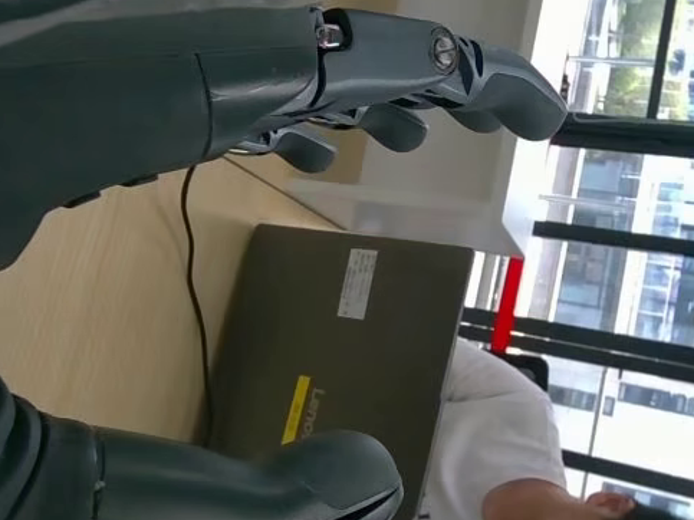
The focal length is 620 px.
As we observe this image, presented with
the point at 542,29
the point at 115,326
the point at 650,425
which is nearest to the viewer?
the point at 115,326

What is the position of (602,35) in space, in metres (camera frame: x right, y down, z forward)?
(0.958, -0.842, 2.251)

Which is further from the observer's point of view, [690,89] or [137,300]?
[690,89]

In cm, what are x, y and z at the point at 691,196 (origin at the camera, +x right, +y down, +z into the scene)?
(114.9, -21.3, 197.1)

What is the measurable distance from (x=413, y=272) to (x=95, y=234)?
21.4 cm

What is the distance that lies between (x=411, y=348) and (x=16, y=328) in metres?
0.245

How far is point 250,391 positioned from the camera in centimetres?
49.6

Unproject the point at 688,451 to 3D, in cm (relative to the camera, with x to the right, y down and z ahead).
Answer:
(107.5, 60.3, 184.6)

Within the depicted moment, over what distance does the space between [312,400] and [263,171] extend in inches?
7.83

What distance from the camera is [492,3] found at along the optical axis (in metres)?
0.605

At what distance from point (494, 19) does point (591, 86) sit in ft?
6.069

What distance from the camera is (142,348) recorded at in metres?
0.429

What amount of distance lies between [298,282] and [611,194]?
1.878 metres

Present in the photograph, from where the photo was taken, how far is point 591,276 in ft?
6.807

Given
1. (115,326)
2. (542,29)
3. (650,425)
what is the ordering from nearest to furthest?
(115,326)
(542,29)
(650,425)

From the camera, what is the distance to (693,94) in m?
2.061

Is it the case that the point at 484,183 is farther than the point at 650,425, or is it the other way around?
the point at 650,425

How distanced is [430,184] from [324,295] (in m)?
0.151

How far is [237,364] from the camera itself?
0.507 m

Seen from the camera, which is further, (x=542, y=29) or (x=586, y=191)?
(x=586, y=191)

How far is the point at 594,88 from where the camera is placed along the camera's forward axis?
87.67 inches

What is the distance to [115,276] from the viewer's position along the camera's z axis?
39.8 cm

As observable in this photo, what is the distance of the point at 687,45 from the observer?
6.902ft
